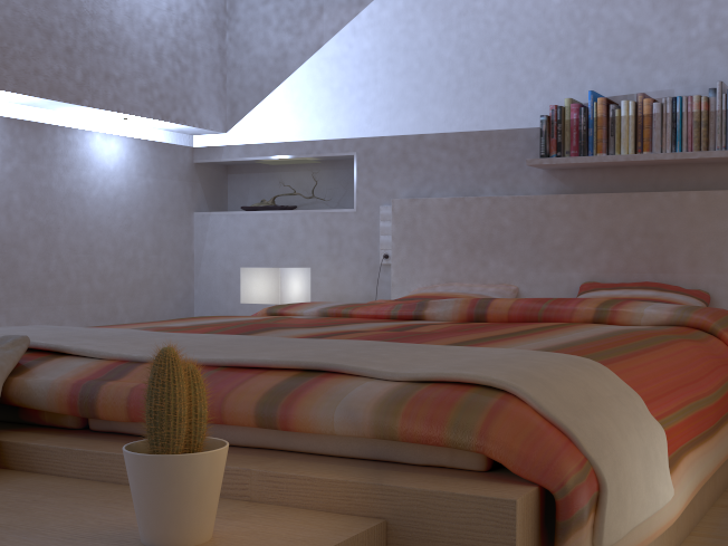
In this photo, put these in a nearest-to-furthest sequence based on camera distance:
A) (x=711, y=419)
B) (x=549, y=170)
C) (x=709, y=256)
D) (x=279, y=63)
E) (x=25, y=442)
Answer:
(x=25, y=442) < (x=711, y=419) < (x=709, y=256) < (x=549, y=170) < (x=279, y=63)

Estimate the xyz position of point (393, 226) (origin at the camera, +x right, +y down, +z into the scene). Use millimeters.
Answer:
(144, -226, 4785)

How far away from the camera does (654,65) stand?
4.26m

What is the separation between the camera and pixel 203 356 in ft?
6.41

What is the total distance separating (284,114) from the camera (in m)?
5.22

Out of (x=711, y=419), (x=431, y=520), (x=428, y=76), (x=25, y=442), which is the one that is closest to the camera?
(x=431, y=520)

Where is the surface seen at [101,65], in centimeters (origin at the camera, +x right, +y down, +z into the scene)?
(-119, -94, 461)

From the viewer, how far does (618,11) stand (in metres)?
4.34

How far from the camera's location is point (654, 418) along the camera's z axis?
6.41 ft

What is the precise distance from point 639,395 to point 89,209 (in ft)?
11.5

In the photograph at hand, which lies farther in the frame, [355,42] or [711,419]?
[355,42]

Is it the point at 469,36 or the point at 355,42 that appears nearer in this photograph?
the point at 469,36

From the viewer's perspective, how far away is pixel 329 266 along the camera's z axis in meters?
5.09

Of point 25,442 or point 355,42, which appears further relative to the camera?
point 355,42

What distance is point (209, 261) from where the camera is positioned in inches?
215

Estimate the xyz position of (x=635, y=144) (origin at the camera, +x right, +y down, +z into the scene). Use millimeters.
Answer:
(1150, -544, 4133)

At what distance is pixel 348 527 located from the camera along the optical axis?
4.73ft

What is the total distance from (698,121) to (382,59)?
164 centimetres

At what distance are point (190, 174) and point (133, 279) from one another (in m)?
0.72

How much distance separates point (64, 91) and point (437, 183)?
173 cm

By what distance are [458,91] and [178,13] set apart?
148 centimetres

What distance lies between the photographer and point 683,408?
2166mm

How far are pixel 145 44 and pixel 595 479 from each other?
3883 millimetres
